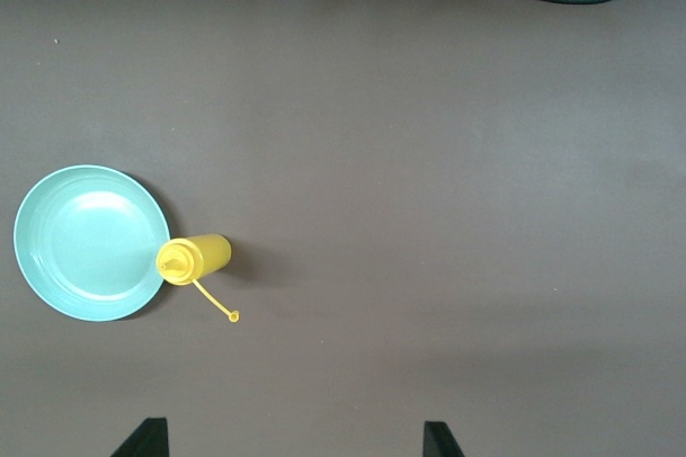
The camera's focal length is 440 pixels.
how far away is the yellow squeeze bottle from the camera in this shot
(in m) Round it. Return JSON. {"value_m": 0.43}
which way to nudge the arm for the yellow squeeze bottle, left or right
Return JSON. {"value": "left"}
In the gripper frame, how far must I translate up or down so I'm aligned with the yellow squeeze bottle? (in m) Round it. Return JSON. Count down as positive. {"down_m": -0.04}
